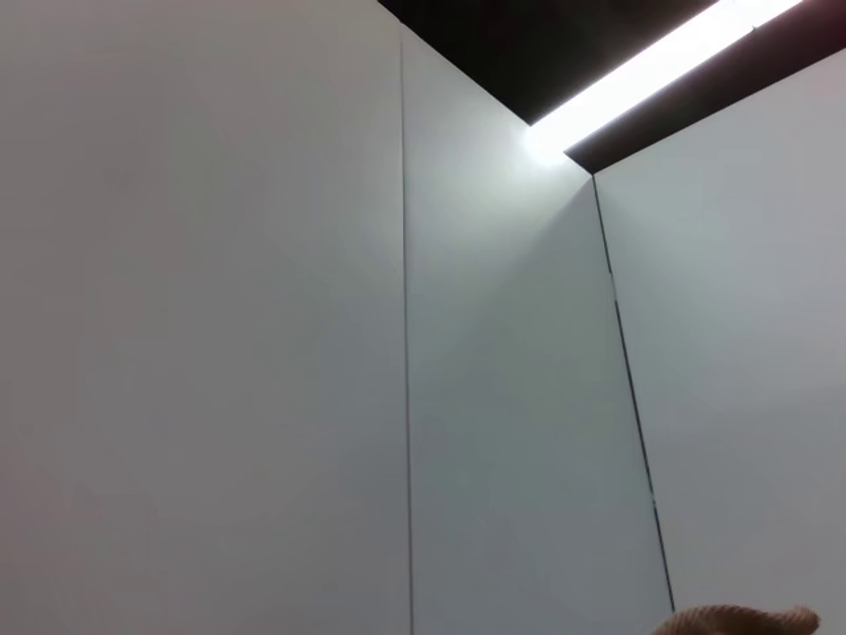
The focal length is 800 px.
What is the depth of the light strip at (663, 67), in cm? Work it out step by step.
Real size ≈ 16.0 cm
Edge pixels: (650, 46), (672, 81)
Apparent size = √((672 - 650)² + (81 - 46)²) = 41 px
Depth = focal length · real size / apparent size = 800 · 16.0 / 41 = 312.2 cm
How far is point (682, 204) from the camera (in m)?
1.12
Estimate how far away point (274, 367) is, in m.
0.62
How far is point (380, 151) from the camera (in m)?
0.84
